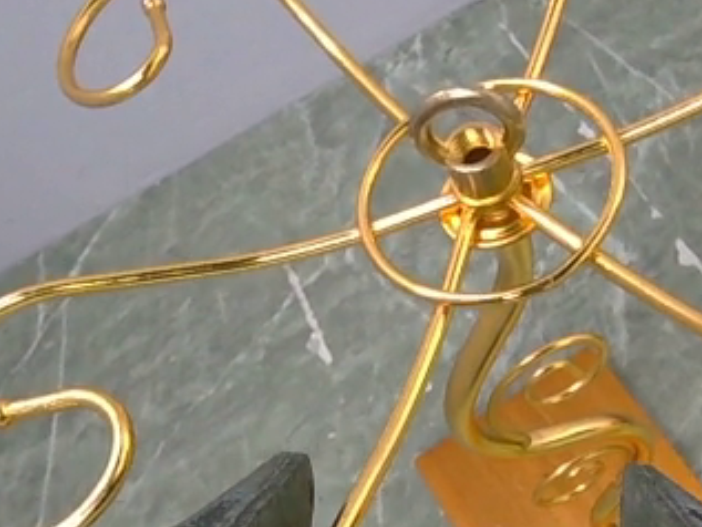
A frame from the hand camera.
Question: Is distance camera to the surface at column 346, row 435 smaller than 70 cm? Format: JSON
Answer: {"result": true}

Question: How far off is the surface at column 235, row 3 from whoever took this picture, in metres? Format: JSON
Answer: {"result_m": 0.620}

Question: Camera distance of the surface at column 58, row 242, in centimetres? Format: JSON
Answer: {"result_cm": 69.8}

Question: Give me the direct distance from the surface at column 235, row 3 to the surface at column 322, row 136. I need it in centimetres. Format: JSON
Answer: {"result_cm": 10.5}

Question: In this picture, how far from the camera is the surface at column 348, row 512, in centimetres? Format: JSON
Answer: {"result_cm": 14.2}

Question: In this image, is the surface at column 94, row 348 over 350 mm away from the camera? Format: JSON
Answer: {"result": true}

